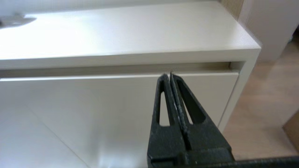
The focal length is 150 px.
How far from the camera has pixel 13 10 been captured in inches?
21.02

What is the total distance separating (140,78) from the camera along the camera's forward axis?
27.0 centimetres

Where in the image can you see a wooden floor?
[264, 97]
